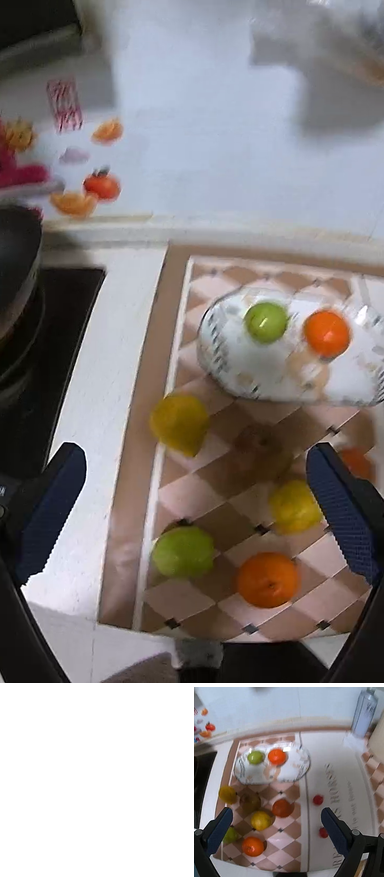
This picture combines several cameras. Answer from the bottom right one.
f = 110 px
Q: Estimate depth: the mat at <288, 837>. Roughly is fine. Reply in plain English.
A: The depth is 29 cm.
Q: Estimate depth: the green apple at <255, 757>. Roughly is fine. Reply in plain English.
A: The depth is 39 cm.
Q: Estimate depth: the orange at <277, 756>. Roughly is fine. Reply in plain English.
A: The depth is 37 cm.
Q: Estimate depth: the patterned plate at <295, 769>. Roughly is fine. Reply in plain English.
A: The depth is 38 cm.
